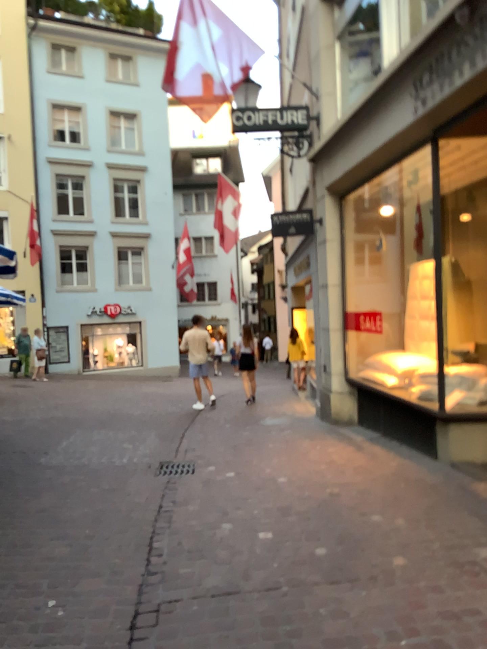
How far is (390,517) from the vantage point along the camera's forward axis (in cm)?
347

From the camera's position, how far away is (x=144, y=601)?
2.65 meters

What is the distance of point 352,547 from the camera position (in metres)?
3.08

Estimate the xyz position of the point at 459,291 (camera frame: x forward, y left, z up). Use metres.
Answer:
(4.61, -1.87, 0.22)

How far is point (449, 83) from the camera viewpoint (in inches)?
151

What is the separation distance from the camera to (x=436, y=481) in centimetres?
406

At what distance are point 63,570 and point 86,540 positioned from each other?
1.32 feet

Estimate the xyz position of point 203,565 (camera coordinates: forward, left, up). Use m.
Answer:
(2.99, 0.22, -1.39)

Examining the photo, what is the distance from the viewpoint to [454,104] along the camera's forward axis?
3.88 metres

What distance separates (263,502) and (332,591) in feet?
4.31

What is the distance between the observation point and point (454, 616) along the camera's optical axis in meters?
2.34

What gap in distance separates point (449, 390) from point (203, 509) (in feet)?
7.64

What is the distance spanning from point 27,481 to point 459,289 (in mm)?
4031

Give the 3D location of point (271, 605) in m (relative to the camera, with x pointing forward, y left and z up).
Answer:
(2.52, -0.14, -1.37)

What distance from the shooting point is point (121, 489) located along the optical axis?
434 cm

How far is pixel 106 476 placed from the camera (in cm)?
465
